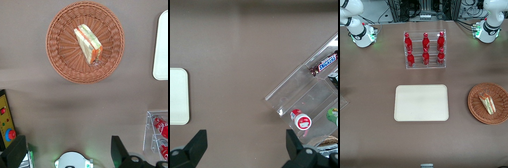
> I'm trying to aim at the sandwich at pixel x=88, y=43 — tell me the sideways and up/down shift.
4.0 cm to the right, then 15.5 cm up
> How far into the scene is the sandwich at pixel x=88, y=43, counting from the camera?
48.0 cm
